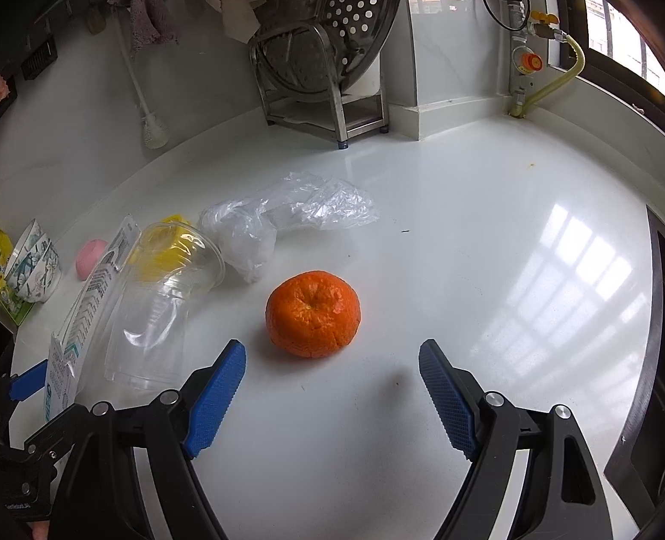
(1) how far away is the spot at pixel (197, 133) from the camera in this shot
Use centimeters.
Solution: 35.8
(2) Which object lies further away from the lens, the spot at pixel (307, 420) or the spot at pixel (402, 314)?
Solution: spot at pixel (402, 314)
(3) Tell me how far into the scene the spot at pixel (406, 336) sits, measured from the camera. Use centimeters.
Solution: 13.4
(4) Say which is nearer to the lens: the spot at pixel (488, 377) or the spot at pixel (324, 241).
Solution: spot at pixel (488, 377)
